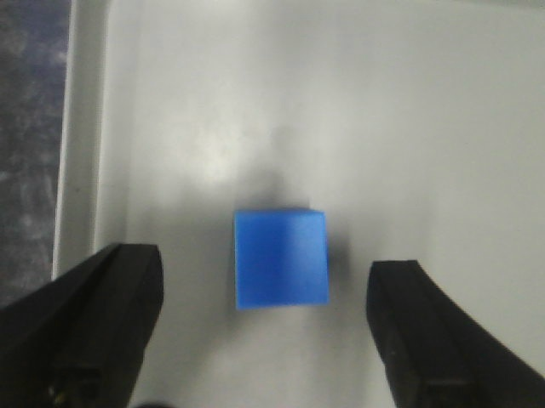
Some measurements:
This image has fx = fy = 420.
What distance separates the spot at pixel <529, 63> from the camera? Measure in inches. Maybe 8.2 in.
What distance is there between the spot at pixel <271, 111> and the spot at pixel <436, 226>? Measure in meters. Roughly 0.094 m.
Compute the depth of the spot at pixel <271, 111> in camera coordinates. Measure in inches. Approximately 7.5 in.
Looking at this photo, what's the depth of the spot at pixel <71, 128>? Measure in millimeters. Looks like 180 mm.
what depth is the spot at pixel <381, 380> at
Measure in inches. Looks like 7.8 in.
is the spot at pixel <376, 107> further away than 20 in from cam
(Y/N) N
